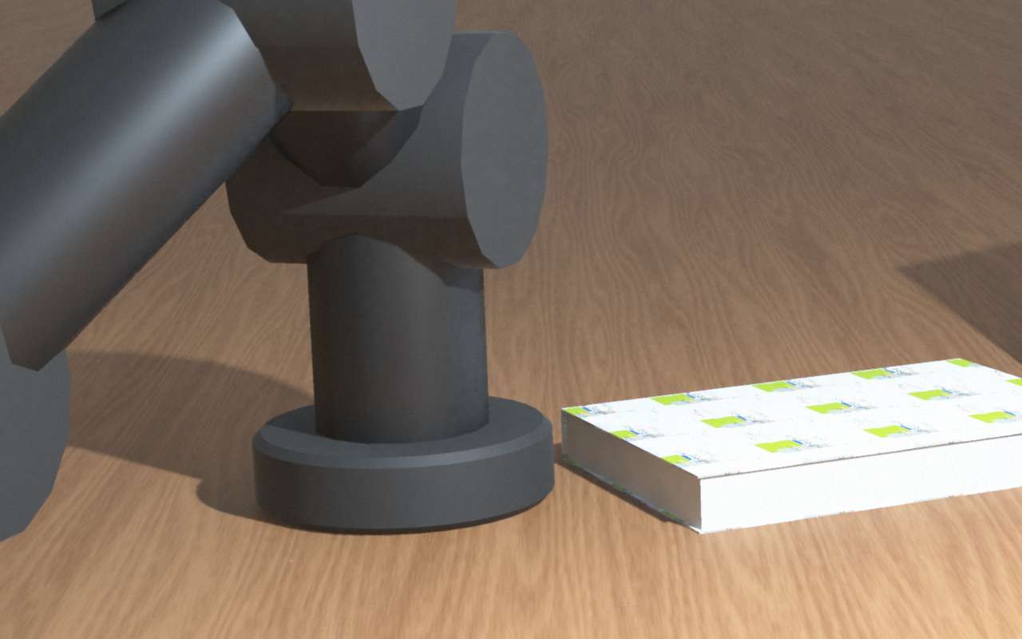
Of the spot at pixel x=566, y=246 and the book @ x=806, y=444, which sits deeper in the scene? the spot at pixel x=566, y=246
Check whether the distance from the camera to the spot at pixel x=698, y=551 is below 60 centimetres. Write 1 for yes and 0 for no. 0
Is it the case that the spot at pixel x=469, y=198 is closer to the camera than the spot at pixel x=1008, y=56? Write 1 for yes and 0 for no. 1
How far back from the lens is the spot at pixel x=35, y=587 (cm)? Round it. Don't use digits. one hundred five centimetres
How much distance separates the camera from the spot at pixel x=471, y=212 (cm)? Round it. Don't use digits. one hundred nine centimetres
The spot at pixel x=877, y=481 — depth (cm)? Round it. Don't use digits. one hundred twelve centimetres
What distance is there between the book @ x=806, y=444 and the spot at pixel x=566, y=246 (cm)? Round it. Don't use digits. seventy-six centimetres
